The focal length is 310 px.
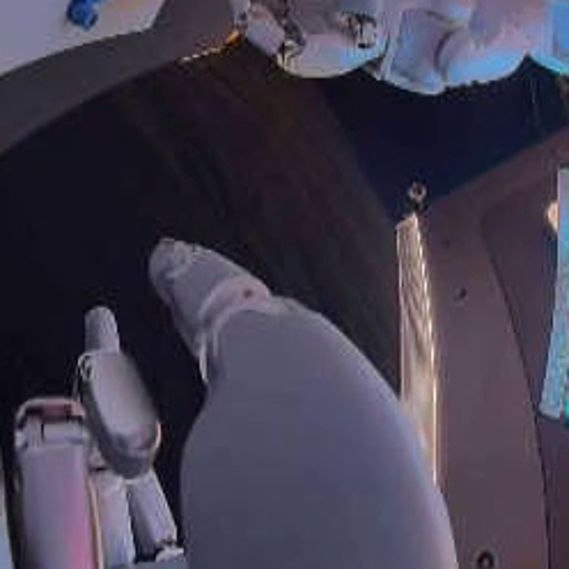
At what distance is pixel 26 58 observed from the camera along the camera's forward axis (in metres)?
0.17

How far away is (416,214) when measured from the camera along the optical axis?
3037mm

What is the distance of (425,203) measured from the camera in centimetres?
297.5

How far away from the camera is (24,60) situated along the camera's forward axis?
0.559 ft
